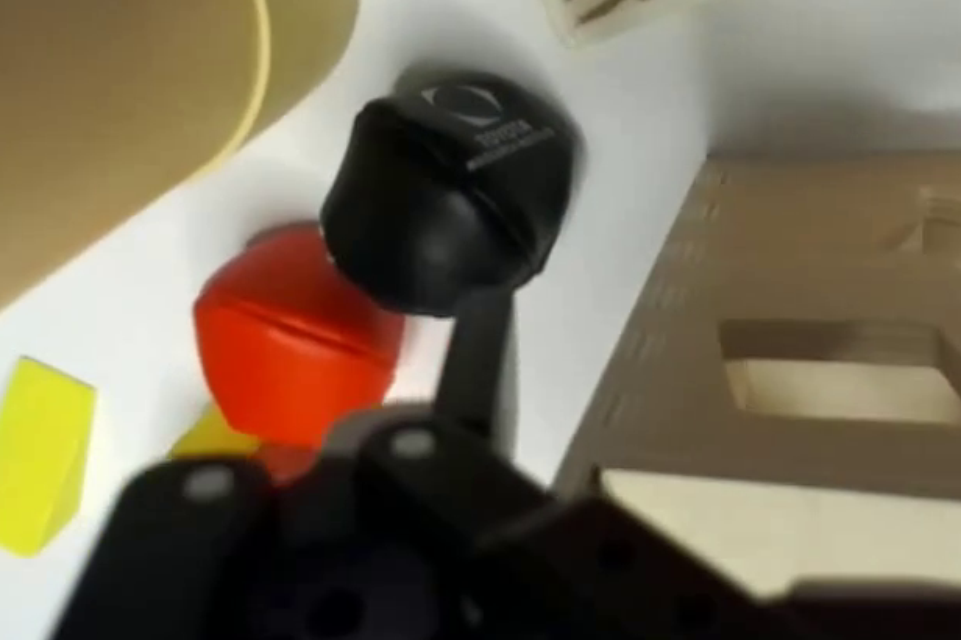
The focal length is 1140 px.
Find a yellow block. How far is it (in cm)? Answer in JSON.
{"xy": [24, 498], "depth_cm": 39.0}
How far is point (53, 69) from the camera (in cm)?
19.6
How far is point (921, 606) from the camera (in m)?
0.095
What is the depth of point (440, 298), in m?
0.277
